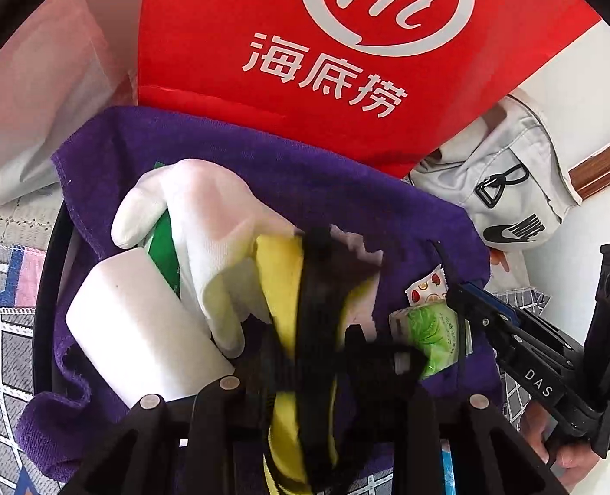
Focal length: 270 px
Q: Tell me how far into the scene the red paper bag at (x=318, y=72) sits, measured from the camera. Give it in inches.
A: approx. 4.9 in
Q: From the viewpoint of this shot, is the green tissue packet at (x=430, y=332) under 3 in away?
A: no
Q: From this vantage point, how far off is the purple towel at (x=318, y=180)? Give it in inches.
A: approx. 7.4 in
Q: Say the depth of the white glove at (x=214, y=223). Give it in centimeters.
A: approx. 9.0 cm
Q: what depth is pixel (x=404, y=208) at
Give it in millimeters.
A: approx. 219 mm
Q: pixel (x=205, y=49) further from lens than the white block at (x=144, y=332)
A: yes
